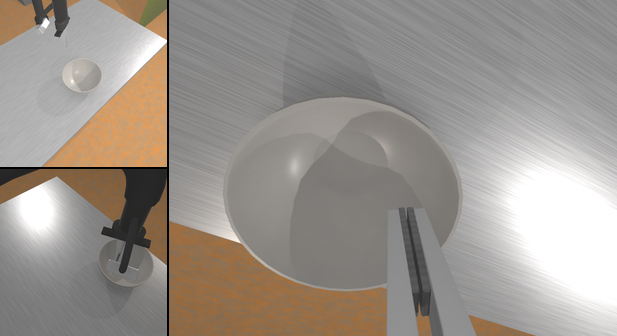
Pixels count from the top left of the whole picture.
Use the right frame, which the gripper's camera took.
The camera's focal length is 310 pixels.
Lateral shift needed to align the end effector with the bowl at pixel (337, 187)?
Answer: Left by 4.6 centimeters.
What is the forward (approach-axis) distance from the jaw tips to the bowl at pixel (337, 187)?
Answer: 19.1 centimeters.
